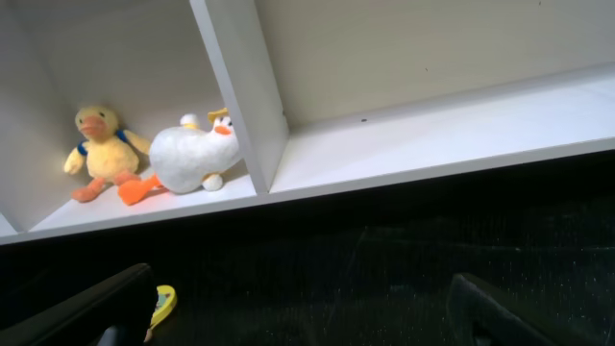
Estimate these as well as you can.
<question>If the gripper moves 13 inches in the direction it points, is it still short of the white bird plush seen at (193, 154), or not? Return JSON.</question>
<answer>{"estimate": false}</answer>
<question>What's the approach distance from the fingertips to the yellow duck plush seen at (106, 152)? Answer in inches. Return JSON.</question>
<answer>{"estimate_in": 12.4}</answer>
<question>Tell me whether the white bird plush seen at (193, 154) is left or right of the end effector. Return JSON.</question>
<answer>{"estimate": "left"}</answer>
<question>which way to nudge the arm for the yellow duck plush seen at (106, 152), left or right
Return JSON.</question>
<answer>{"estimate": "left"}</answer>
